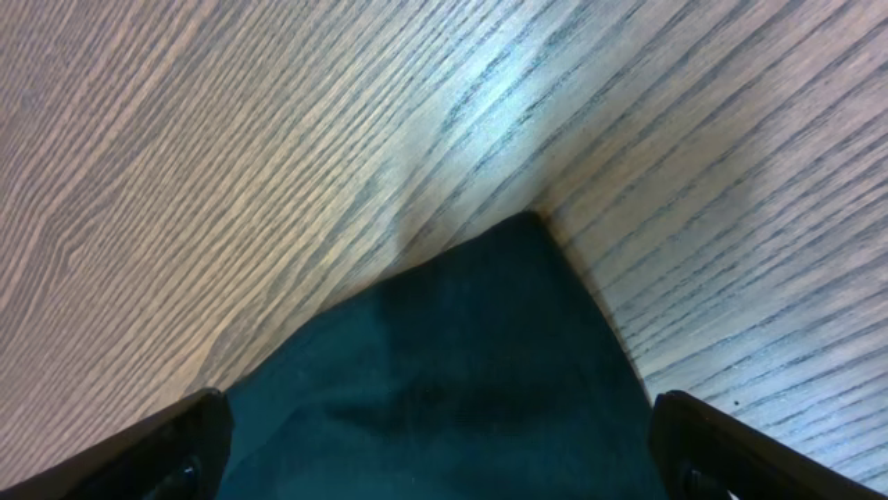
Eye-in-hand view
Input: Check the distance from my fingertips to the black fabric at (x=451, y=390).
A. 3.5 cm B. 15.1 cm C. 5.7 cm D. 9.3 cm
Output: D
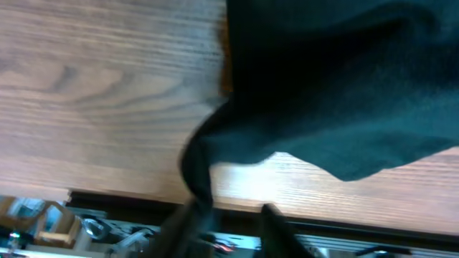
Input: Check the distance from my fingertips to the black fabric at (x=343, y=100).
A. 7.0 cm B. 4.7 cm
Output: A
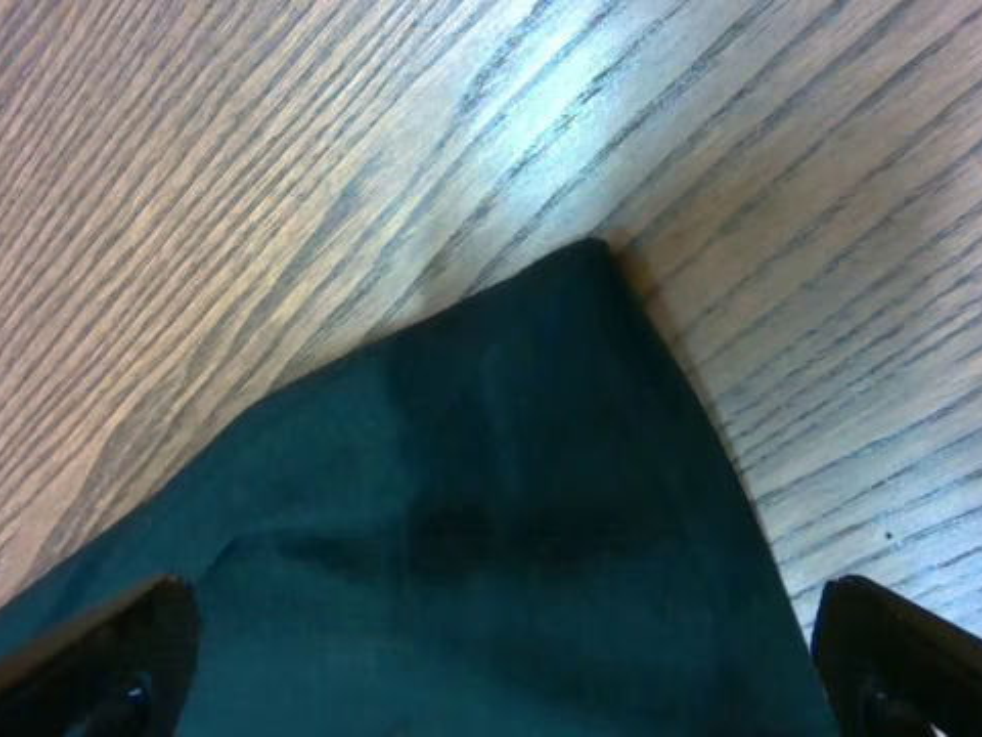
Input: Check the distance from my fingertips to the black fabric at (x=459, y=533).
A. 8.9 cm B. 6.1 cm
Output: A
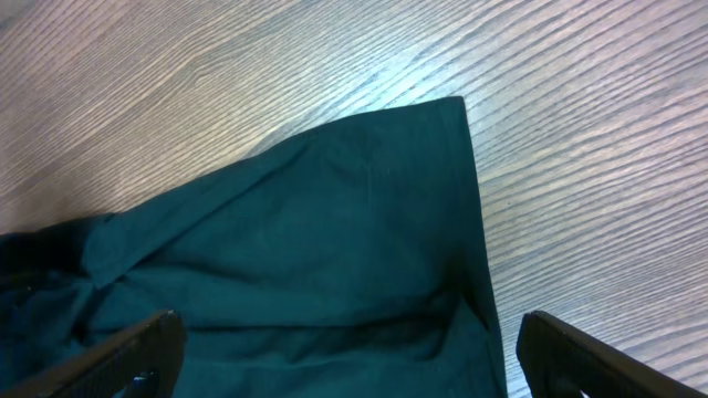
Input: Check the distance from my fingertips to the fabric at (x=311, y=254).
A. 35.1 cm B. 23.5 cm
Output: B
